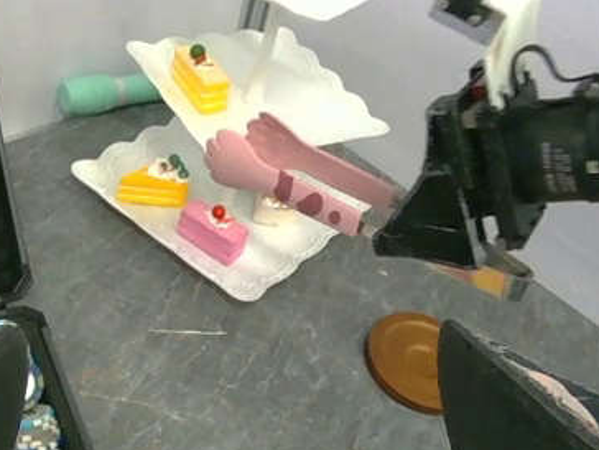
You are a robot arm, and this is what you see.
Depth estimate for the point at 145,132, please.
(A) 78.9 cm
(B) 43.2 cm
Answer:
A
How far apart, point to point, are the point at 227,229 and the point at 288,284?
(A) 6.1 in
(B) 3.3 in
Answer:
B
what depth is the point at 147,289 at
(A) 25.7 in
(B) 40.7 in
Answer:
A
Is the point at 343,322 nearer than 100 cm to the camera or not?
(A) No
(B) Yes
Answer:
B
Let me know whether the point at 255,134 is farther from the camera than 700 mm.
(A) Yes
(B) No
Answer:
B
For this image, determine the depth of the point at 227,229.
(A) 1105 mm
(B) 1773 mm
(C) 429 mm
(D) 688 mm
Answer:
D
